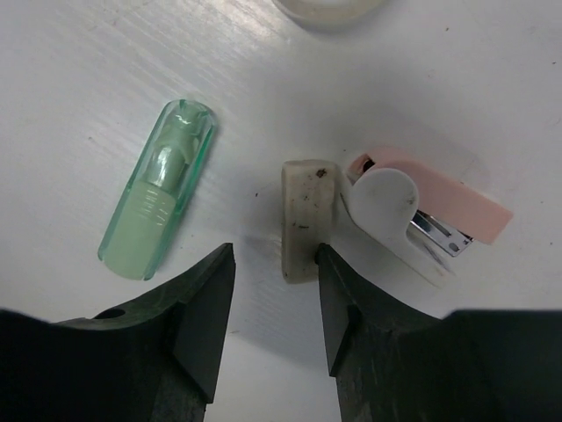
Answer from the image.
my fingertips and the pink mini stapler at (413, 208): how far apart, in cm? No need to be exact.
6
